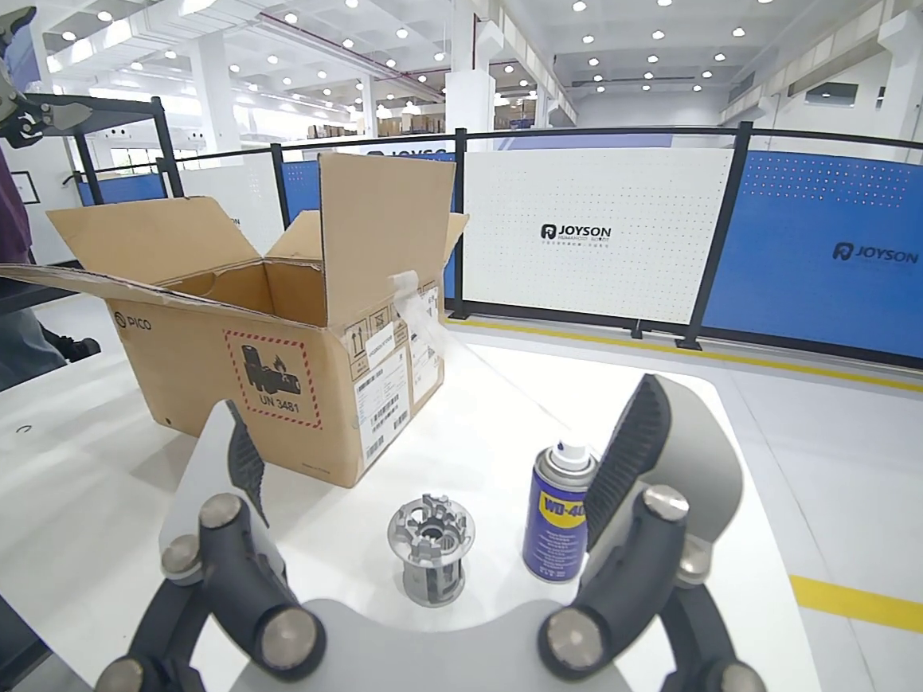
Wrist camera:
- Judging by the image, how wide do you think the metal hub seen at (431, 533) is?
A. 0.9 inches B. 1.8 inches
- B
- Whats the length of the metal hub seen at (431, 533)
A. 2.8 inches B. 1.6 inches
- A
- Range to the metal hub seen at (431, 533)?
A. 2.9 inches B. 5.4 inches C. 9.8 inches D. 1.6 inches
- C
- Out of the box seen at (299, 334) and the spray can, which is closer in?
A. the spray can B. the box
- A
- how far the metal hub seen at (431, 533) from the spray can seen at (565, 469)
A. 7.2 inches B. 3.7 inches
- B
